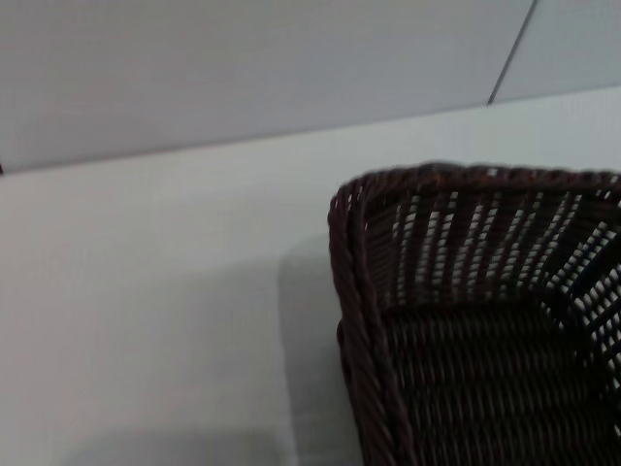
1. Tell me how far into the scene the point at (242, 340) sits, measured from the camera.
I'd estimate 0.400 m.
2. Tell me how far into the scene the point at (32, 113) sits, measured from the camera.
I'd estimate 0.418 m.
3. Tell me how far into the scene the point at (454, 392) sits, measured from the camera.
I'd estimate 0.380 m.
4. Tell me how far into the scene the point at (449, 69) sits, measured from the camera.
I'd estimate 0.506 m.
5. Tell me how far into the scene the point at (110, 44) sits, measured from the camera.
I'd estimate 0.395 m.
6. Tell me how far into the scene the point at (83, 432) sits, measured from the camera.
I'd estimate 0.356 m.
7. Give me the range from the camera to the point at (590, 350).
It's roughly 0.403 m from the lens.
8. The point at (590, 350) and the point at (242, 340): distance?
About 0.235 m, straight-line.
